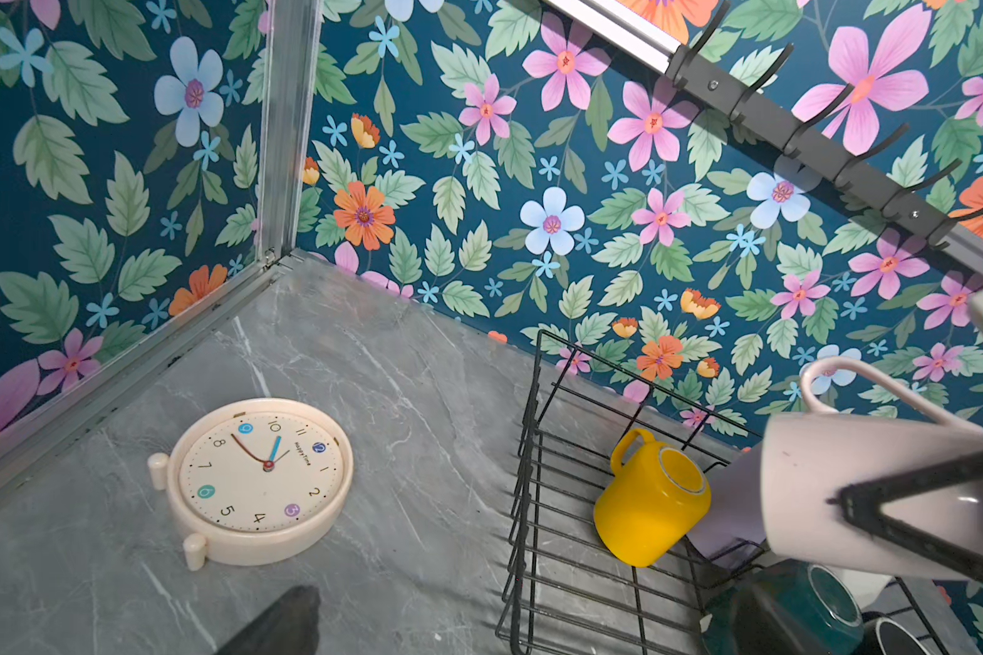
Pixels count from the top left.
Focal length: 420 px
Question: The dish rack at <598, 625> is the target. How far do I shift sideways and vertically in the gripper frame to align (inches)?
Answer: 2.8 inches to the right; 11.2 inches down

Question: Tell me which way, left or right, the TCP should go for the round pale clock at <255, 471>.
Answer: Left

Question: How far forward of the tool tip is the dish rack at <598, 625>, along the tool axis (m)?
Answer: About 0.187 meters

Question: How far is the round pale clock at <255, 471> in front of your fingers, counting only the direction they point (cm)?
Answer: About 20.1 centimeters

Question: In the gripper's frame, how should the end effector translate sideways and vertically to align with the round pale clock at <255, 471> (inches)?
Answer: 8.1 inches to the left; 4.9 inches down

